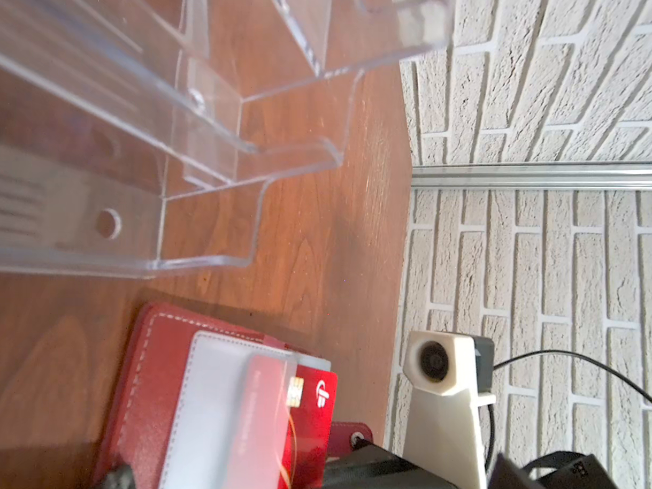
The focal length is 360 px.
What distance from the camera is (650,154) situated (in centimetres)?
62.6

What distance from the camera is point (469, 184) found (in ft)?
2.398

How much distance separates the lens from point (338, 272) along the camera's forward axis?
0.924 feet

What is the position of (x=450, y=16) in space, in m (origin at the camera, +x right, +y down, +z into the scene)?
(0.140, -0.239, 0.432)

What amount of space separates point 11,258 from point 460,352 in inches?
7.62

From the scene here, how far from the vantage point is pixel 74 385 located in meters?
0.079

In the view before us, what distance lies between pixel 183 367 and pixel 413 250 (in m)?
0.674

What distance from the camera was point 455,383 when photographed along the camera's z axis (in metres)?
0.192

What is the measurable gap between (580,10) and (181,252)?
1.671 ft

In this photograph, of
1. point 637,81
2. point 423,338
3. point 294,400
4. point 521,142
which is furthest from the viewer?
point 521,142

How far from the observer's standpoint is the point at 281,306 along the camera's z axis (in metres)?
0.183

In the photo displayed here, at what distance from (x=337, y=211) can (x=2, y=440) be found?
0.223 metres

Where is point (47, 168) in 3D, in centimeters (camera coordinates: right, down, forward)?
(-5.7, -1.4, 7.2)

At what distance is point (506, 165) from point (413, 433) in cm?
62.5

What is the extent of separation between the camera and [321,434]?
157mm

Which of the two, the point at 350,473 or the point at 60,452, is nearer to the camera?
the point at 60,452

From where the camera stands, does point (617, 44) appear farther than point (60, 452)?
Yes

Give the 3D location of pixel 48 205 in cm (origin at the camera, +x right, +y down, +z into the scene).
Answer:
(-5.7, -0.7, 7.2)

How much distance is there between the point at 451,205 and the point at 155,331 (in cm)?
72.2

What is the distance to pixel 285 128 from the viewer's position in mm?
178

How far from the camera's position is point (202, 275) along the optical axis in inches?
4.81

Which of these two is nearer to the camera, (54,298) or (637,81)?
(54,298)

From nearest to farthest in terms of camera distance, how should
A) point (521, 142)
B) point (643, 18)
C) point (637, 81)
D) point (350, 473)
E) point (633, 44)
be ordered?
point (350, 473)
point (643, 18)
point (633, 44)
point (637, 81)
point (521, 142)
